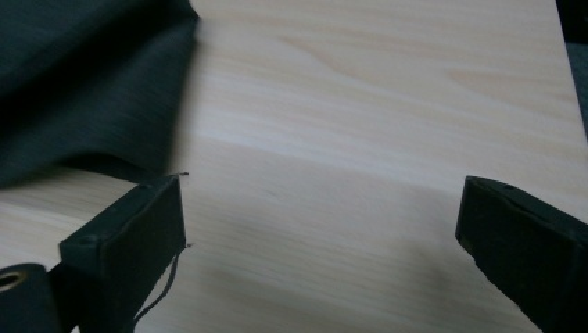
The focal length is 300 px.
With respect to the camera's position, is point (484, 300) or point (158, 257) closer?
point (158, 257)

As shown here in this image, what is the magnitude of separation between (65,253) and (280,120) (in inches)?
4.63

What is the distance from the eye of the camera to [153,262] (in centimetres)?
7.3

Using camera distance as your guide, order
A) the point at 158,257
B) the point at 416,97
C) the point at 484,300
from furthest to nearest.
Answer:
1. the point at 416,97
2. the point at 484,300
3. the point at 158,257

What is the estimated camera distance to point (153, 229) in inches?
2.83

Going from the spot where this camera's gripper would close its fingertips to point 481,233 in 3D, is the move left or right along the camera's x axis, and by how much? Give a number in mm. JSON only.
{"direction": "right", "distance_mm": 45}

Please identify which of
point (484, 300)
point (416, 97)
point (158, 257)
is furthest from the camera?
point (416, 97)

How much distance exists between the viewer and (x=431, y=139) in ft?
0.496

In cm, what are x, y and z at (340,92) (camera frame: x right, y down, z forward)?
(2.6, -4.2, 16.7)

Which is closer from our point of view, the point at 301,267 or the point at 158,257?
the point at 158,257

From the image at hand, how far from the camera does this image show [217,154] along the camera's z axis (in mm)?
150

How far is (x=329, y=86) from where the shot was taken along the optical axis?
0.556ft

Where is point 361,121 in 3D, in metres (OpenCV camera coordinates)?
(0.036, -0.024, 0.158)

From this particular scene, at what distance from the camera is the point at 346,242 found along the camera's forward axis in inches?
5.09

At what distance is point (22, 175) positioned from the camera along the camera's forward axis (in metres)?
0.140

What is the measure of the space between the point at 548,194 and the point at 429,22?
0.121 m

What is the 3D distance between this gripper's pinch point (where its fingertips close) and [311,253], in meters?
0.032

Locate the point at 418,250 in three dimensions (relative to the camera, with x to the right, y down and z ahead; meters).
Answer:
(0.053, 0.035, 0.127)

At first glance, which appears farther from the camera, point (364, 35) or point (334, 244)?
point (364, 35)

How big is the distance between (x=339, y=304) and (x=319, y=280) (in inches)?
0.45

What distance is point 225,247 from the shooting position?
0.423 feet

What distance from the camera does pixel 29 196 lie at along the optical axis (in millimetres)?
139

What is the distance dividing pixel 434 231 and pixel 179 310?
11.1 cm

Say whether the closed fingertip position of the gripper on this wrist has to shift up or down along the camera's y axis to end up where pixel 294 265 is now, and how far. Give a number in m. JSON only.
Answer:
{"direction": "down", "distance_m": 0.033}

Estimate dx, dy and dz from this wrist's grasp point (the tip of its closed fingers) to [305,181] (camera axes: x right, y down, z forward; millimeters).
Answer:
(-3, -2, 31)

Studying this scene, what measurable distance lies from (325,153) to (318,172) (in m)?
0.011
